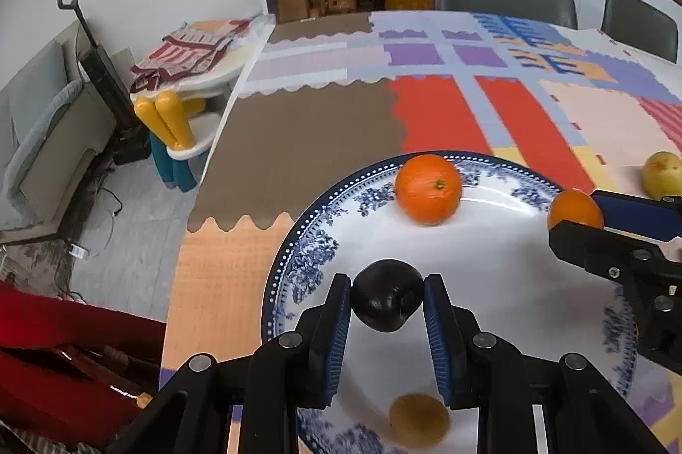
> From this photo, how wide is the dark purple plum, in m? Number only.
0.027
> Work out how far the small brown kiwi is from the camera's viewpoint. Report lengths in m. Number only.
0.103
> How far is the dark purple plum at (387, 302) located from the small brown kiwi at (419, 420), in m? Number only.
0.055
